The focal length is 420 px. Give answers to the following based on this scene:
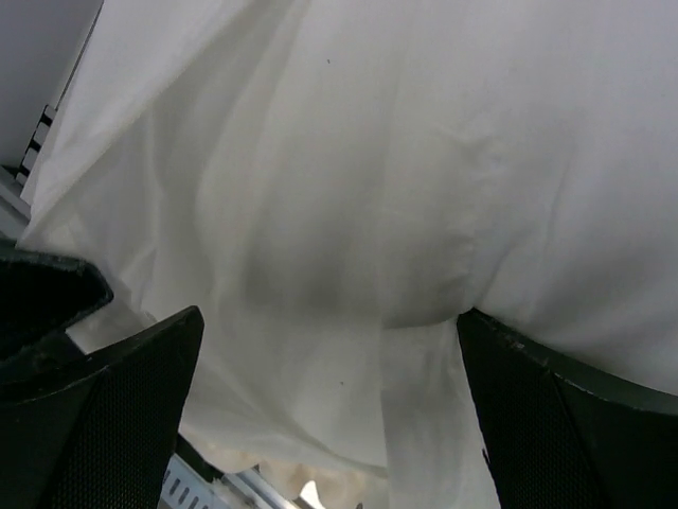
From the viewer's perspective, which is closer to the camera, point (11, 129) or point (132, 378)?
point (132, 378)

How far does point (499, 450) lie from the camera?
11.3cm

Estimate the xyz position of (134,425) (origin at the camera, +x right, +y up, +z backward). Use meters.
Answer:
(-0.049, -0.040, -0.098)

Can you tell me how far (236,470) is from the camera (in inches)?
12.12

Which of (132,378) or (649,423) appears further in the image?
(132,378)

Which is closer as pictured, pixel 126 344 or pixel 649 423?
pixel 649 423

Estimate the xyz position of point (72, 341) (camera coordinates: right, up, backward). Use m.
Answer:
(-0.163, -0.051, -0.251)

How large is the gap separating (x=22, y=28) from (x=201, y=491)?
1.520ft

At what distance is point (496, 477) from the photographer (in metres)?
0.115

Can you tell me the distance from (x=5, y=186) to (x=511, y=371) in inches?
19.81

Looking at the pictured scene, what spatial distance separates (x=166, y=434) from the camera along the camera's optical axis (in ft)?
0.386

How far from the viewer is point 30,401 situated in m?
0.068

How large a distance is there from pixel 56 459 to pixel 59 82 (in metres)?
0.449

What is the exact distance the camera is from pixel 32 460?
6.6cm

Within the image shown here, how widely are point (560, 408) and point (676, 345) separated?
0.069 metres

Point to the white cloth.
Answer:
[350,212]

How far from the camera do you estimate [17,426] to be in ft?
0.205

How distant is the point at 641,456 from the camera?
2.41 inches
